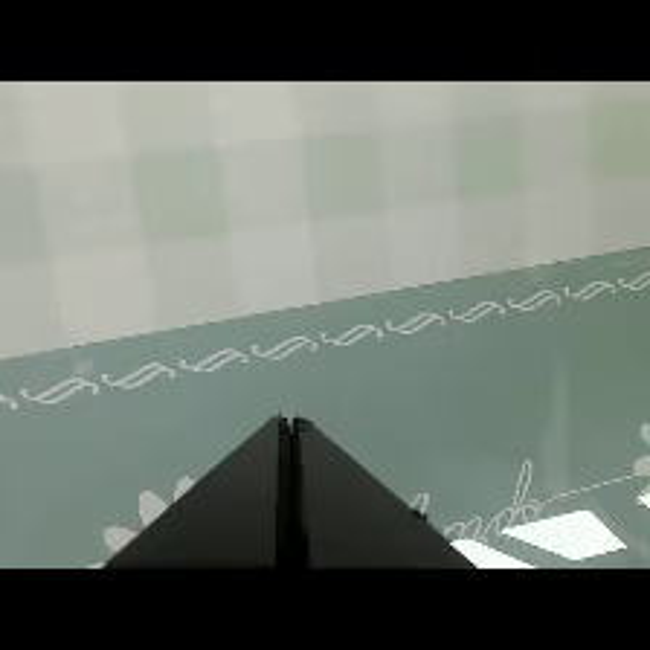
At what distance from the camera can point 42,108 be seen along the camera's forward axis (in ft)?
0.96

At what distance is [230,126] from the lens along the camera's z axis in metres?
0.32

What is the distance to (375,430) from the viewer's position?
1.175 feet

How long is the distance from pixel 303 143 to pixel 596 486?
256 millimetres

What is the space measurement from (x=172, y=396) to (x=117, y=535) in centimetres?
7.0

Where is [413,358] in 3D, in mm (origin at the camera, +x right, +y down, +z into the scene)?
(57, 11, 359)

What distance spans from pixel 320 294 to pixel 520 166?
0.414 ft

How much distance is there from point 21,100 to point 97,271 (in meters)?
0.08

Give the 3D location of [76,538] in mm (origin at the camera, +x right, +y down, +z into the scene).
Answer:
(-104, 93, 321)

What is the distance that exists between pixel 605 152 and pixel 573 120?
27mm

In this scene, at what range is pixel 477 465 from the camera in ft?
1.24

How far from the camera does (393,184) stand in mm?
343

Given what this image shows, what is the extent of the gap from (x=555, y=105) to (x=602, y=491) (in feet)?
0.72

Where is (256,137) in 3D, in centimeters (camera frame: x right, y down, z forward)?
(-2.1, -9.1, 32.0)

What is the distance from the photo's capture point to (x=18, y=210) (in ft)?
0.97

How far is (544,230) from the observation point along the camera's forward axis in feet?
1.22

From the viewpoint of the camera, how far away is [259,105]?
31.8 cm

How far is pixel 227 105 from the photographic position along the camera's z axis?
314 millimetres
